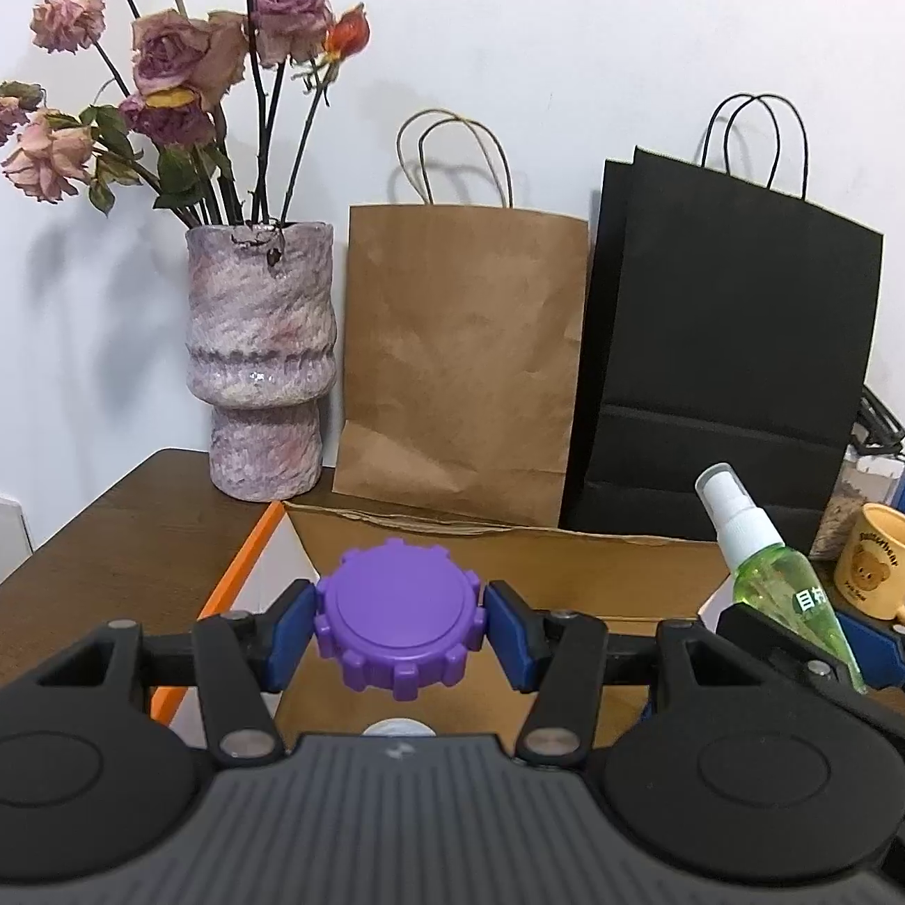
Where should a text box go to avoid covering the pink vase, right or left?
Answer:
right
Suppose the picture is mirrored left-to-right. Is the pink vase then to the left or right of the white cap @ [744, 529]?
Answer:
right
